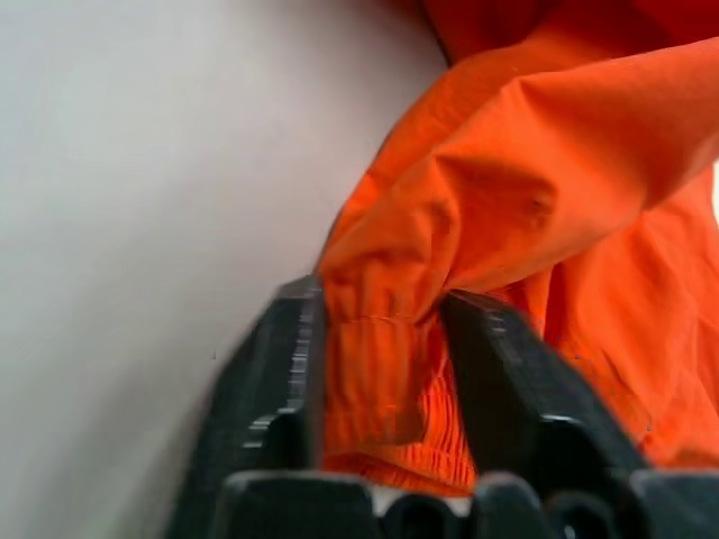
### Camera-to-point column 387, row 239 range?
Roughly 92 mm.

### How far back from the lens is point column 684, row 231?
Its depth is about 156 mm.

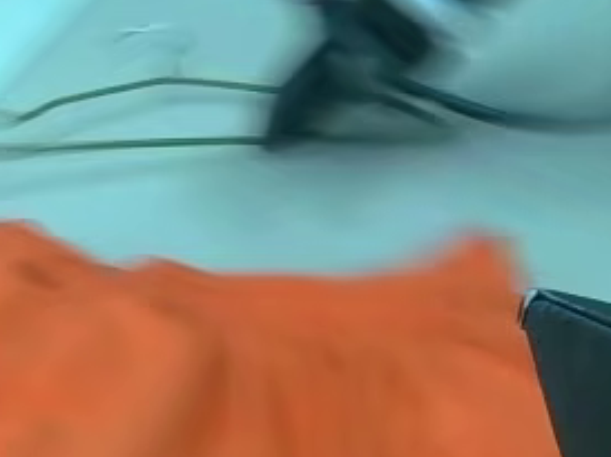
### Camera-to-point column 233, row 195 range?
Roughly 411 mm.

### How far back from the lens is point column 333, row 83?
Its depth is about 420 mm.

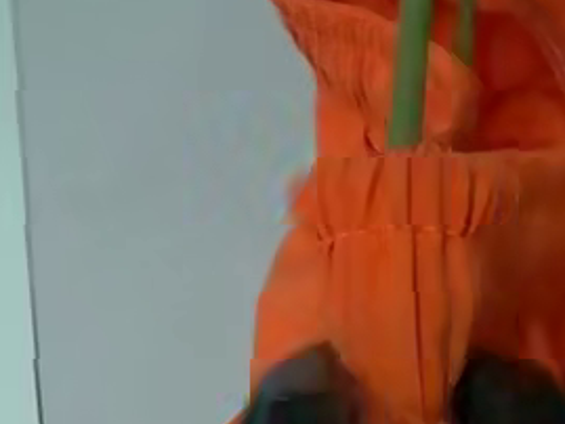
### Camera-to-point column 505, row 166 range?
Roughly 90 mm.

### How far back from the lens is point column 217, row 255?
Its depth is about 322 mm.

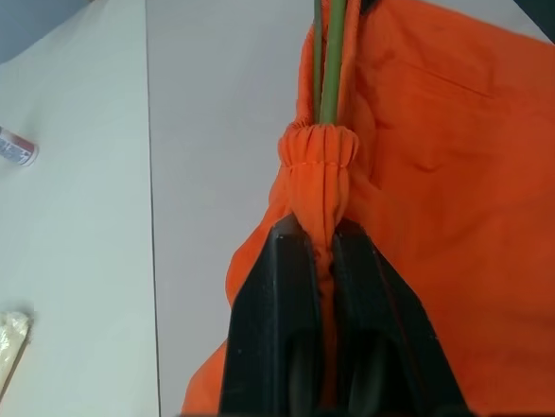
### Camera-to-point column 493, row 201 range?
Roughly 212 mm.

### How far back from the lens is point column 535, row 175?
Its depth is about 210 mm.

